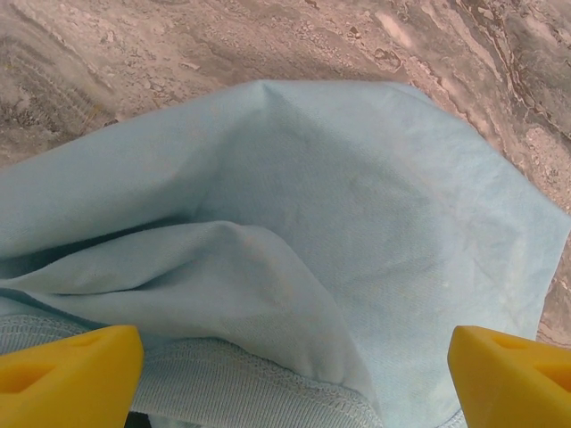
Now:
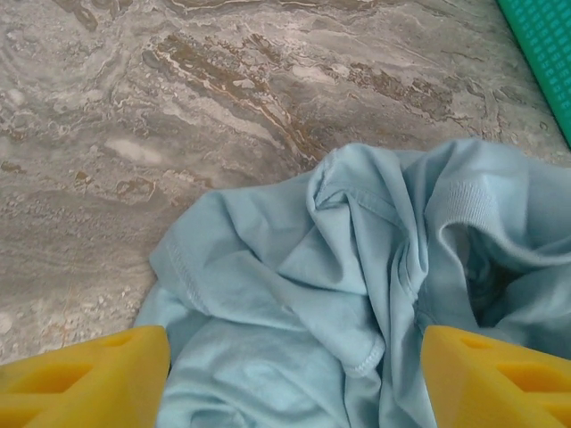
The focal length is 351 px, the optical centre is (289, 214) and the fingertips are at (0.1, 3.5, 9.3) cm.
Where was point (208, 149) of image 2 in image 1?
[446, 54]
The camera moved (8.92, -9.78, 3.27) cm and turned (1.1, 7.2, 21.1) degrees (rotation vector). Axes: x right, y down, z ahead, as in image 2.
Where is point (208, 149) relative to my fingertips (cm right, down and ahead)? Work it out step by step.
Same point in image 1: (446, 54)
Lens distortion: small
With the camera's turn undone = (446, 54) rotated by (-1.1, -7.2, -21.1) degrees = (333, 32)
Disparity in x = 333 - 208 = 125 px
Pixels from centre = 333 - 289 = 44 px
Depth = (focal length * move right - pixels from centre * move ahead) / disparity = (351 * 8.92 - 44 * 3.27) / 125 = (3130.92 - 143.88) / 125 = 2987.04 / 125 = 23.9 cm
Right of the camera = (x - centre x) * depth / focal length = (208 - 289) * 23.9 / 351 = -5.5 cm
Down from the camera = (y - centre y) * depth / focal length = (149 - 214) * 23.9 / 351 = -4.4 cm
Offset = (right, down, depth) - fingertips = (-5.5, -4.4, 23.9) - (0.1, 3.5, 9.3) = (-5.6, -7.9, 14.6) cm
Between the fingers? no
